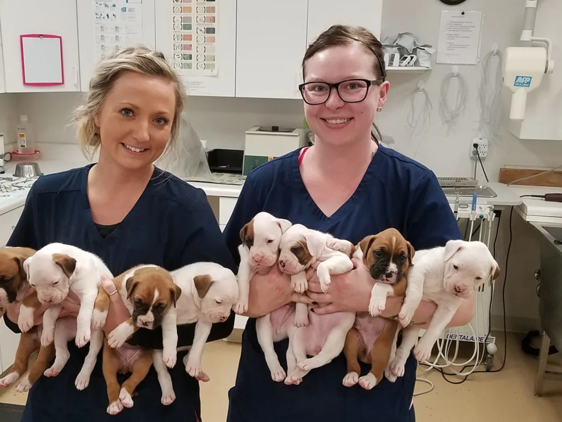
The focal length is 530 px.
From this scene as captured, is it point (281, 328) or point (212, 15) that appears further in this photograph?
point (212, 15)

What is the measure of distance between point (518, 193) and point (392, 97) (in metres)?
0.93

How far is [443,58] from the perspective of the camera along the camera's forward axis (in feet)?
10.7

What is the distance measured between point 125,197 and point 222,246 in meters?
0.26

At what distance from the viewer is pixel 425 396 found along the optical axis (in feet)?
9.25

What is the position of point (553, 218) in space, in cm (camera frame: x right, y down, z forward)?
(138, 4, 279)

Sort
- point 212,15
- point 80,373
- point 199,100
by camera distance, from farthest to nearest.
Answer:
1. point 199,100
2. point 212,15
3. point 80,373

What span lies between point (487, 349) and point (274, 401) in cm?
214

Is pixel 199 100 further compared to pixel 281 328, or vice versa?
pixel 199 100

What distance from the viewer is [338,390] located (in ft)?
4.05

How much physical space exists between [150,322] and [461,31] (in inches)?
111

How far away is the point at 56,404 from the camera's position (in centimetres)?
120

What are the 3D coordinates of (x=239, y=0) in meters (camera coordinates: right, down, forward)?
(-0.23, -1.16, 2.92)

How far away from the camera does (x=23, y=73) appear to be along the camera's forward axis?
303 centimetres

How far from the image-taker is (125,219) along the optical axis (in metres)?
1.21

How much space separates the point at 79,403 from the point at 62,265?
0.35 metres

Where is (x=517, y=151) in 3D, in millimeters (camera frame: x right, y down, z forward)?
(1443, -365, 3340)

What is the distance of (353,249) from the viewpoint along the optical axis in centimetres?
121

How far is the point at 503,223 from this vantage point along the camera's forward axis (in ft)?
11.3

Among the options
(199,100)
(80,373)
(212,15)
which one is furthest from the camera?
(199,100)

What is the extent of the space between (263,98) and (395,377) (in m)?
2.38

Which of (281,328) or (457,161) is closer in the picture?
(281,328)

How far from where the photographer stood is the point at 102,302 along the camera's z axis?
3.67 feet
